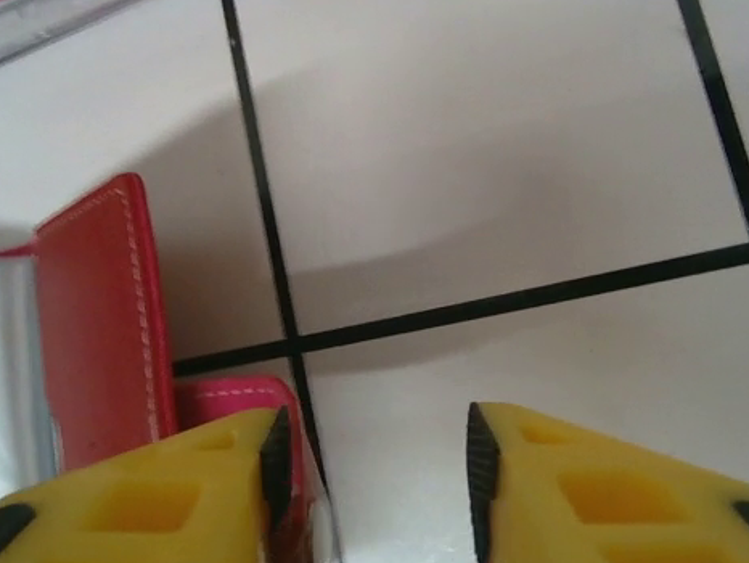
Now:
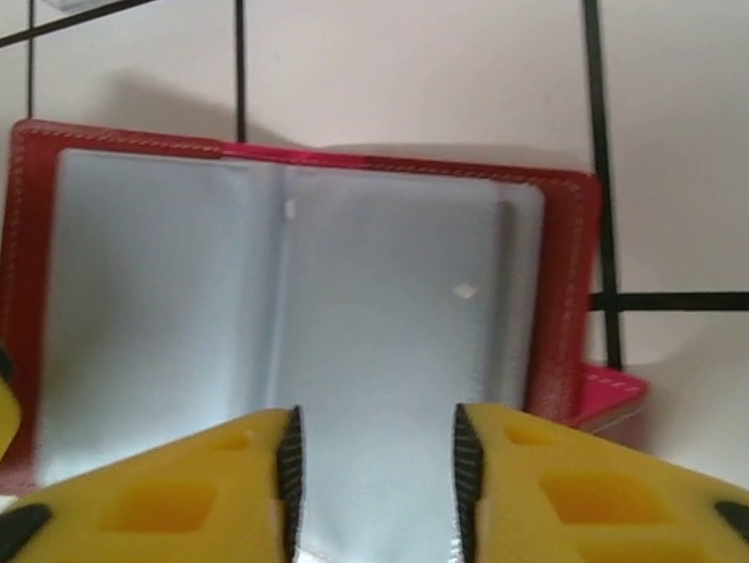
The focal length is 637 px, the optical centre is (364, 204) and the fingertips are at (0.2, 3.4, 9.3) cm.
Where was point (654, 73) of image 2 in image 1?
[299, 137]
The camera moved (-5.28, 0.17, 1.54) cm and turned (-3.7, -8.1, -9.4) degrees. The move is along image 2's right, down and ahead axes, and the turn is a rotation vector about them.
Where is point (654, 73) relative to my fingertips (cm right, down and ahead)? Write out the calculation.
Match in image 1: (299, 137)
Lens distortion: small
With the camera's turn undone = (299, 137) rotated by (3.7, 8.1, 9.4) degrees = (404, 93)
Shift in x = 404 - 654 = -250 px
Pixels from centre = 404 - 364 = 40 px
Depth = (focal length * move right - pixels from centre * move ahead) / shift = (637 * (-5.28) - 40 * 1.54) / (-250) = (-3363.36 - 61.6) / (-250) = -3424.96 / (-250) = 13.7 cm
Right of the camera = (x - centre x) * depth / focal length = (654 - 364) * 13.7 / 637 = 6.2 cm
Down from the camera = (y - centre y) * depth / focal length = (73 - 204) * 13.7 / 637 = -2.8 cm
From the fingertips = (right, down, depth) - fingertips = (6.2, -2.8, 13.7) - (0.2, 3.4, 9.3) = (6.0, -6.2, 4.4) cm
Between the fingers? no
